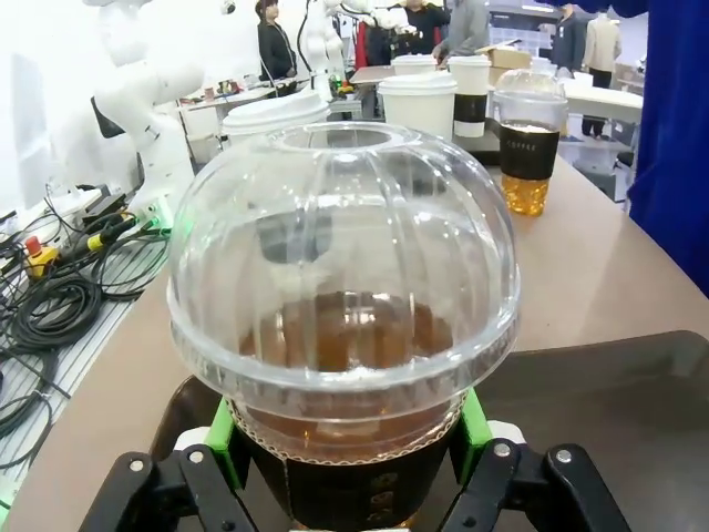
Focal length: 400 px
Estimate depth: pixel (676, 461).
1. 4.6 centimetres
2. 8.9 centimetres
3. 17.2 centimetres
3.
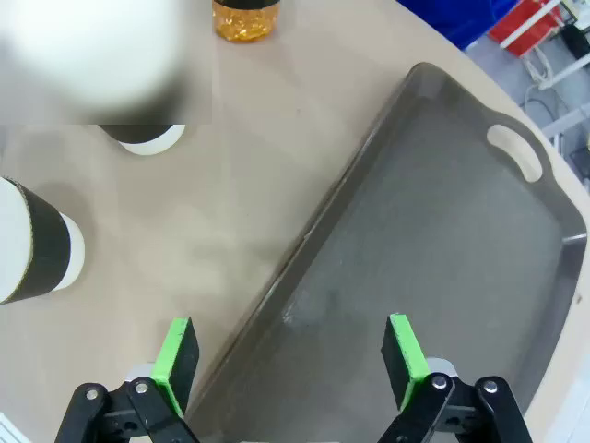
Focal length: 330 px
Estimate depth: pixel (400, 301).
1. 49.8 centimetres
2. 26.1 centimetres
2.
